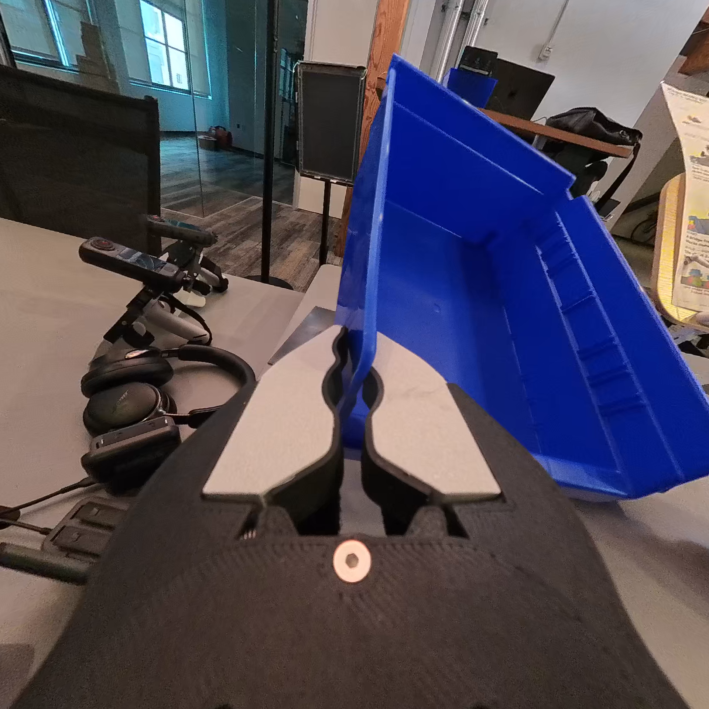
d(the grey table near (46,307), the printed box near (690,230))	103.7 cm.
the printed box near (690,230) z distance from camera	43.0 cm.
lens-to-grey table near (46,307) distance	52.3 cm.
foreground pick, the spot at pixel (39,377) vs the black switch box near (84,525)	The black switch box near (84,525).
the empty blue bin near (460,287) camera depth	29.5 cm.
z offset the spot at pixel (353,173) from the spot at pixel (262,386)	96.9 cm.
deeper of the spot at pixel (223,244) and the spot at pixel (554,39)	The spot at pixel (554,39).
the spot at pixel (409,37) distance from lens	290.1 cm.
